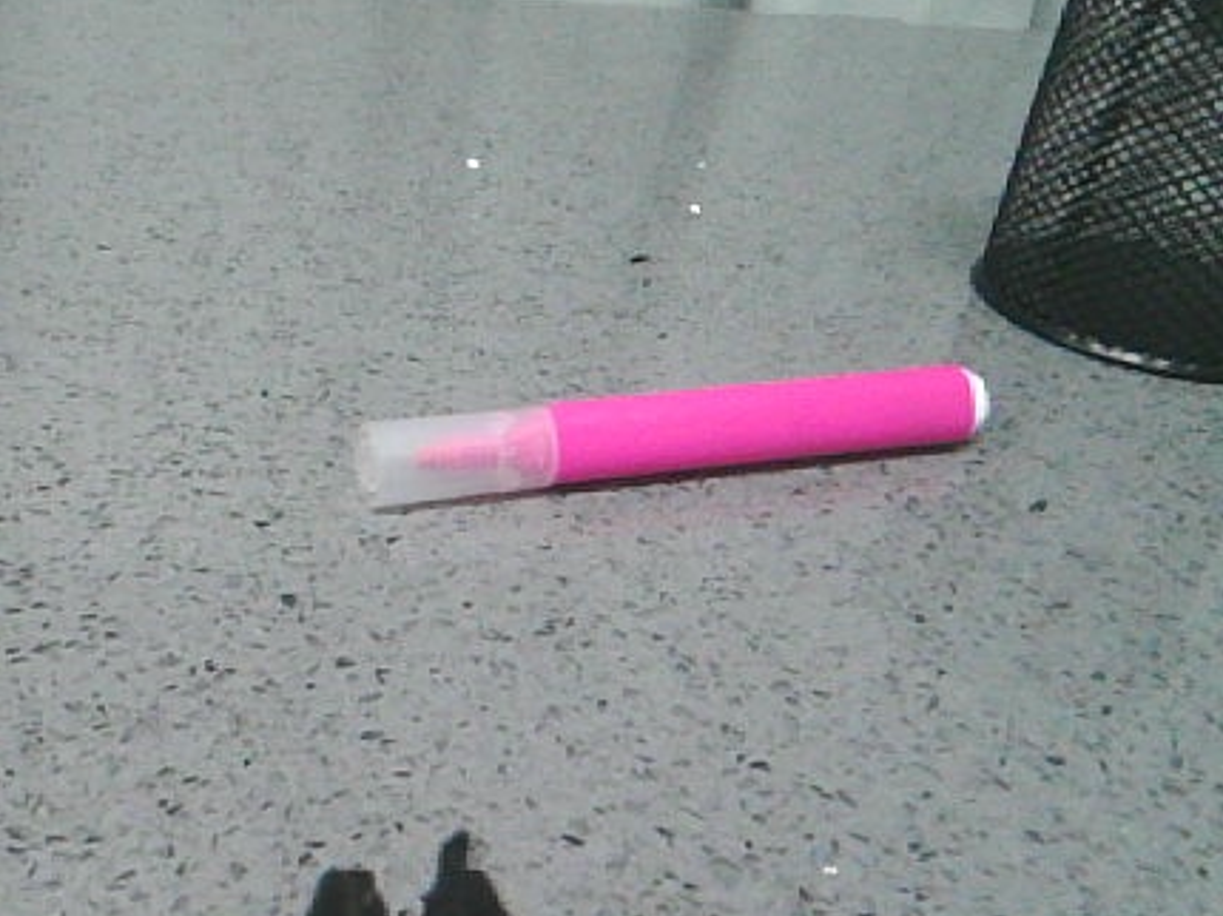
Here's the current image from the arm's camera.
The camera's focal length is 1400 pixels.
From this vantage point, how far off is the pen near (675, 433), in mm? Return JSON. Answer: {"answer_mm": 261}
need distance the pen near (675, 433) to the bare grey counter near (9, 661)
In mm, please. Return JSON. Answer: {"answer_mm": 127}
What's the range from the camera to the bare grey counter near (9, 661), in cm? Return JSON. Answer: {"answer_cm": 20.9}
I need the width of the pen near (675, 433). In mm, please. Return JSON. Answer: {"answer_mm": 16}
